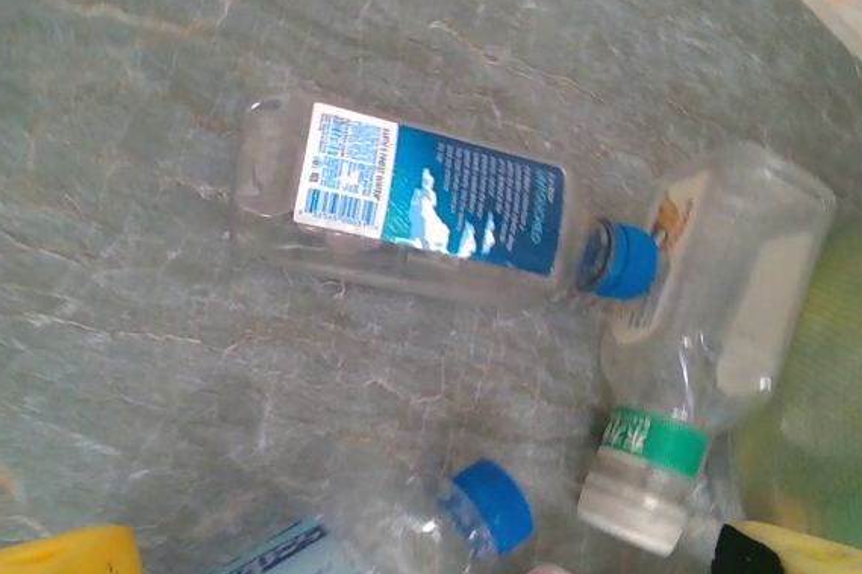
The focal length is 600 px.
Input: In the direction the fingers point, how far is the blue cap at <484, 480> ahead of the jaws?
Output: around 0.096 metres
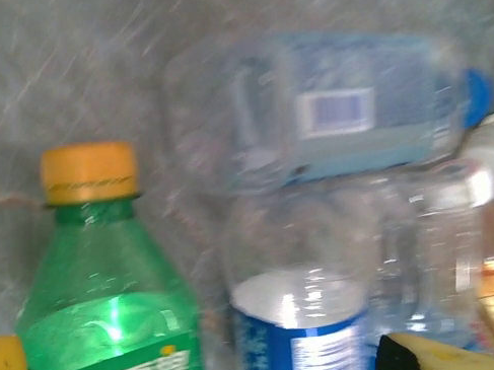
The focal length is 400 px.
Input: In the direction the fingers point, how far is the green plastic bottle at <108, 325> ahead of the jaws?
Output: around 0.019 metres
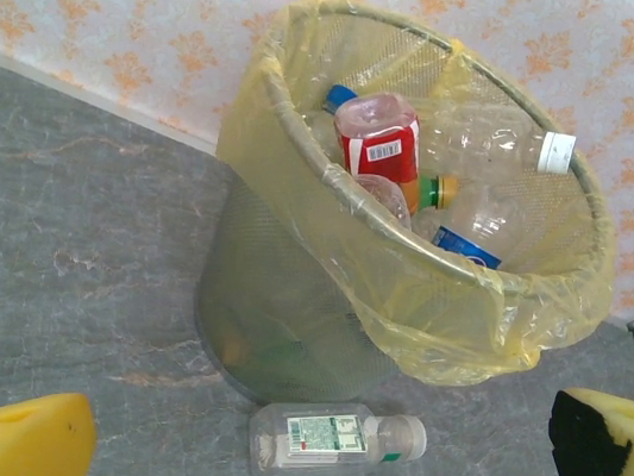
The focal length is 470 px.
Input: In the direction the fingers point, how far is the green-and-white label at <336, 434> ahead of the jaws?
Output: around 0.210 metres
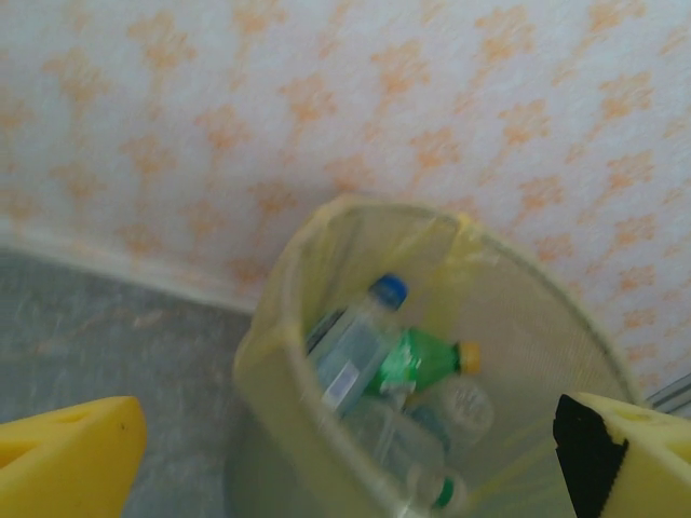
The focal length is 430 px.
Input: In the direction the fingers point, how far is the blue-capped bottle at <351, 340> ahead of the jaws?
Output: around 0.199 metres
